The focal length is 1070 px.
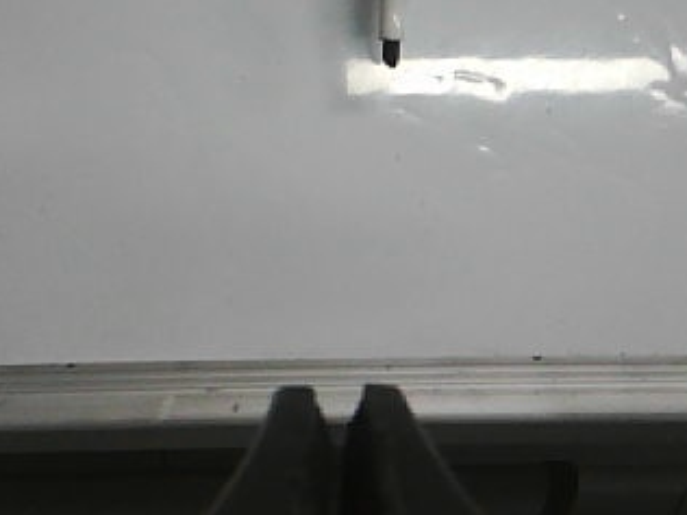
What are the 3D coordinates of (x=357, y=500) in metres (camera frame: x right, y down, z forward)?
(0.001, 0.021, 0.097)

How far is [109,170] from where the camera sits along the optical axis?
0.995 ft

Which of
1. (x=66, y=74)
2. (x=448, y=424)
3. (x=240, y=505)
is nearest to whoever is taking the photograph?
(x=240, y=505)

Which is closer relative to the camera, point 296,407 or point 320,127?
point 296,407

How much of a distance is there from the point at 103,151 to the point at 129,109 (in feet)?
0.046

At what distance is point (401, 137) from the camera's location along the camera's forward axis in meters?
0.307

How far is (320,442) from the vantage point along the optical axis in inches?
3.93

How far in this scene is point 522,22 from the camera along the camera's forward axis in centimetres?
30.2

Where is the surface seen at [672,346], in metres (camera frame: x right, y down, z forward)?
(0.098, 0.026, 0.326)

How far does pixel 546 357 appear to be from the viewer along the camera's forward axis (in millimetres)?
324

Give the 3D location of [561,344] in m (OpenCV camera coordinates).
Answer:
(0.065, 0.026, 0.323)

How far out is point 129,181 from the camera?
30.4 centimetres

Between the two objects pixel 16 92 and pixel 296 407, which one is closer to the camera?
pixel 296 407

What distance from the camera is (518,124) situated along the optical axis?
1.011 ft

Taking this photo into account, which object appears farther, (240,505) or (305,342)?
(305,342)

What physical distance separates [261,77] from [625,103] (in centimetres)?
10.5

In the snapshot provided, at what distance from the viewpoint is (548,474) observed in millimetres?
436

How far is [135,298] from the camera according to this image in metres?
0.311

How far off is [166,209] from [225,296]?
0.031 meters

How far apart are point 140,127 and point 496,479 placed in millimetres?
214

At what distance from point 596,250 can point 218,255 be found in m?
0.111

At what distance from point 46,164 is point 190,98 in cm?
4.4

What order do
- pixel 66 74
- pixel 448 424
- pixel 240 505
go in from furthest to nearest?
pixel 448 424, pixel 66 74, pixel 240 505
